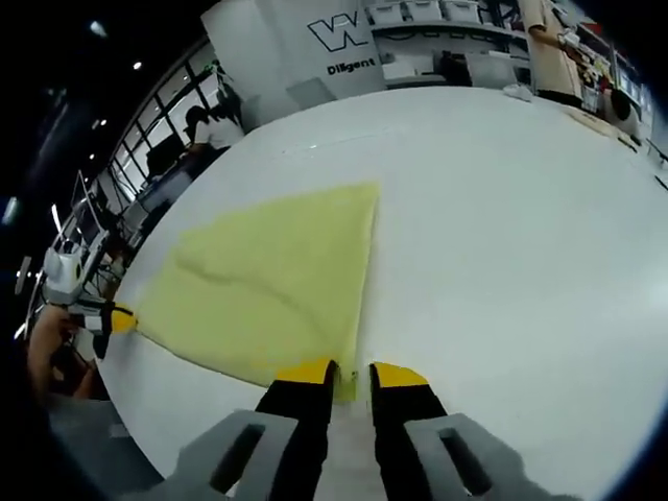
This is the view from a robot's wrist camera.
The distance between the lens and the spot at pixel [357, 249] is 7 inches.
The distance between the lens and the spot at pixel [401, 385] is 3 inches.
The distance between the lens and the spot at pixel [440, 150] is 10 inches.
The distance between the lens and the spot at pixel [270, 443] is 2 inches.
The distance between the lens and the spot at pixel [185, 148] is 80 inches.
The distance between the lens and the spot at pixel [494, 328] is 4 inches.
